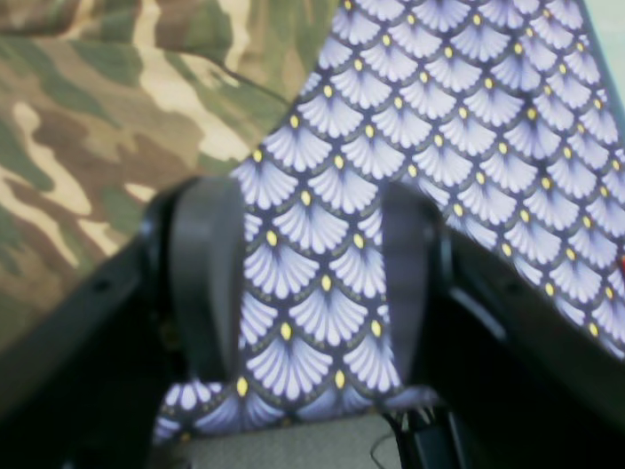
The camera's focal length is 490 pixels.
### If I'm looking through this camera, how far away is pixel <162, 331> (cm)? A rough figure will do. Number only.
9

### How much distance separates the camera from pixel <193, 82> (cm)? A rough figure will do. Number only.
21

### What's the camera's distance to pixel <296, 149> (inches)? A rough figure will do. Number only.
9

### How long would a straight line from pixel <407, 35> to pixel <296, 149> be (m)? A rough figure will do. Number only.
0.11

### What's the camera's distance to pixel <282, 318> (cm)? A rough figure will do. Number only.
19

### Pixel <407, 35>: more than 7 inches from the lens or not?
yes

